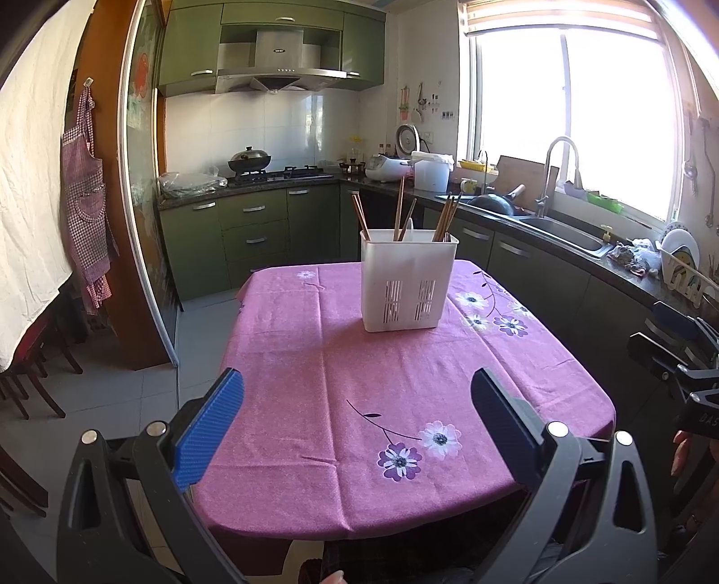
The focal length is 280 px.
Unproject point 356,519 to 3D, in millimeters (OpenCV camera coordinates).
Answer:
(-1, 211, 195)

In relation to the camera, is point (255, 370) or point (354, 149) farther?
point (354, 149)

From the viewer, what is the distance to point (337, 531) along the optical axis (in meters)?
0.185

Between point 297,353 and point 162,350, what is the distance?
48.87 inches

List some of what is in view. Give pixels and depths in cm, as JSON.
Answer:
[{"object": "purple flowered cloth", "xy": [359, 382], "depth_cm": 35.8}, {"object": "white slotted utensil holder", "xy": [408, 280], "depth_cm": 40.9}, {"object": "wok", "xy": [249, 161], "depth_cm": 164.4}]

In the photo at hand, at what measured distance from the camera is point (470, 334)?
0.452 metres

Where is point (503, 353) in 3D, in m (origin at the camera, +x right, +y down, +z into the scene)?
(0.241, 0.097, 0.404)

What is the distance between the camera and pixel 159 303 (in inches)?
48.35

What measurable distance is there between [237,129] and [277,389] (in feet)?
7.247

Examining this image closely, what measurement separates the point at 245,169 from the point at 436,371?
1889 mm

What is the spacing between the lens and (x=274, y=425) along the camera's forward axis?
0.291 m

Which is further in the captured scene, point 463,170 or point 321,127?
point 321,127

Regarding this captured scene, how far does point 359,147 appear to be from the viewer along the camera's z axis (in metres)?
2.279

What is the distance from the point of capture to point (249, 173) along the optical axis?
1.802m

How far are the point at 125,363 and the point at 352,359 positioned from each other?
1.632 metres

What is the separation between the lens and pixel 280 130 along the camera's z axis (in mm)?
1963

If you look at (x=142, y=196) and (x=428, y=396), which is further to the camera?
(x=142, y=196)

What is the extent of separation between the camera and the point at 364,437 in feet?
0.926
